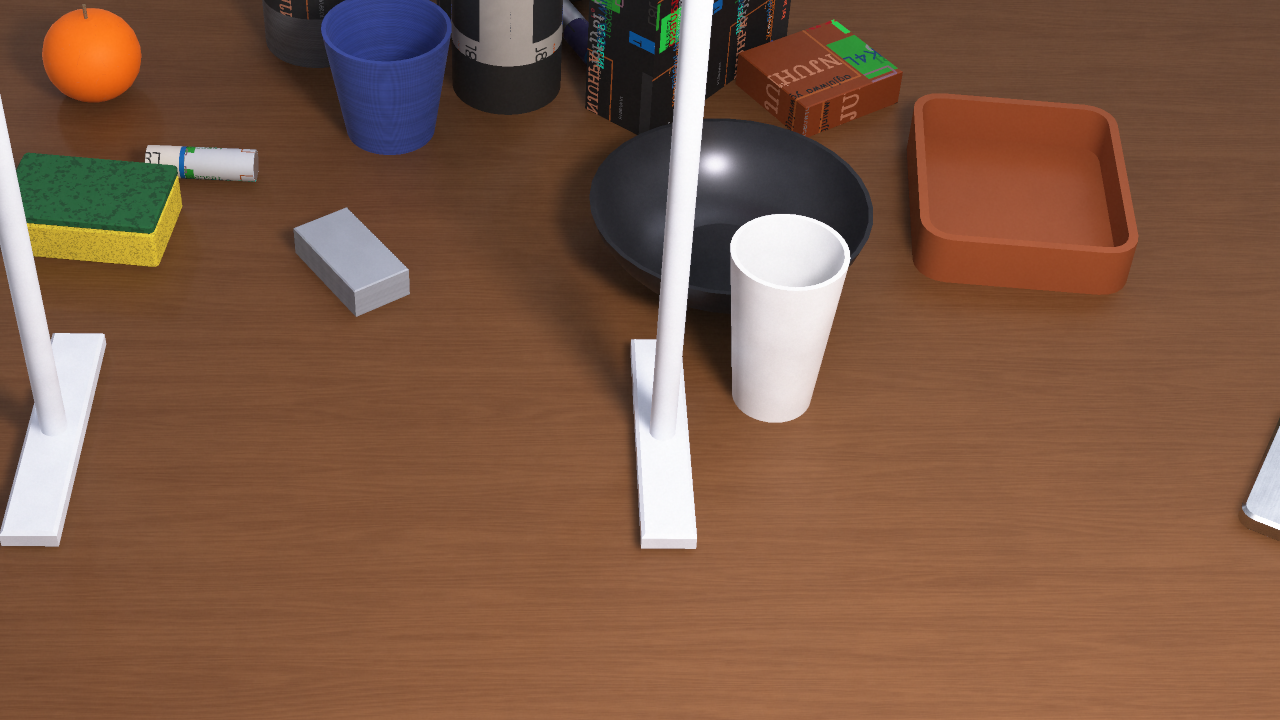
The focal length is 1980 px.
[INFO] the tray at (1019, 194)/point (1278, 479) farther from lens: the tray at (1019, 194)
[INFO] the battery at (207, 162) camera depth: 1.28 m
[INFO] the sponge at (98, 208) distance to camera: 1.21 m
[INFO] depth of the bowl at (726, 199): 1.29 m
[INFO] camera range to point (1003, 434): 1.16 m
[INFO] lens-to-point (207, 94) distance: 1.36 m
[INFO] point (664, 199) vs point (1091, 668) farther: point (664, 199)
